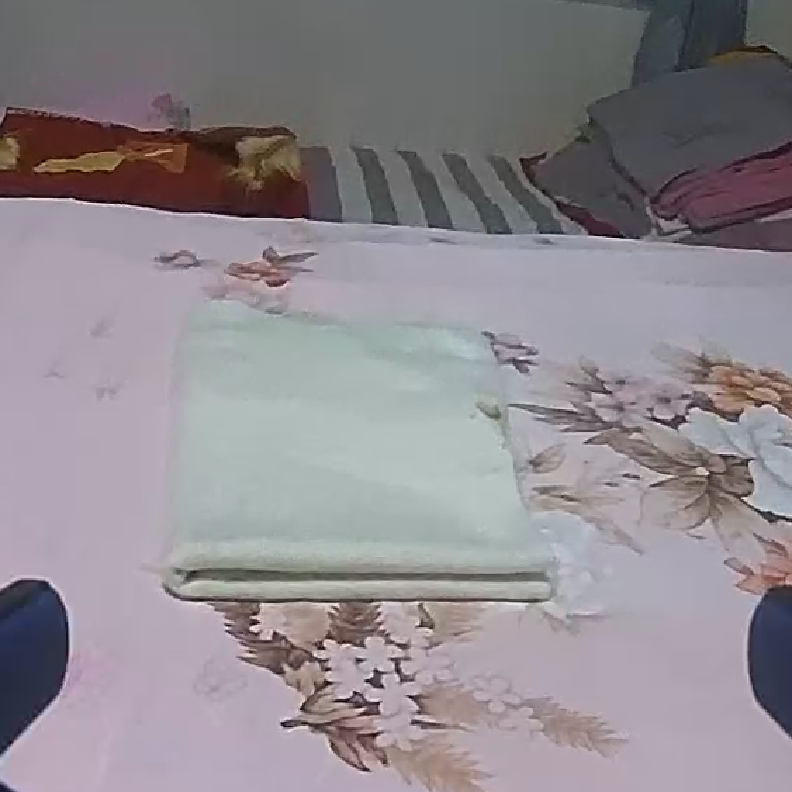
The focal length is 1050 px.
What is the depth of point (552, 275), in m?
0.885
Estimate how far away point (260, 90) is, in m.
2.248
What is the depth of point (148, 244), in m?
0.836
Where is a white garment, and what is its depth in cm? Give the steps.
Location: (339, 459)
Edge pixels: (173, 449), (509, 453)
Apparent size = √((509 - 173)² + (453 - 449)²) = 336 px
Actual size ≈ 16.2 cm
Depth = focal length × actual size / apparent size = 1050 × 16.2 / 336 = 50.6 cm
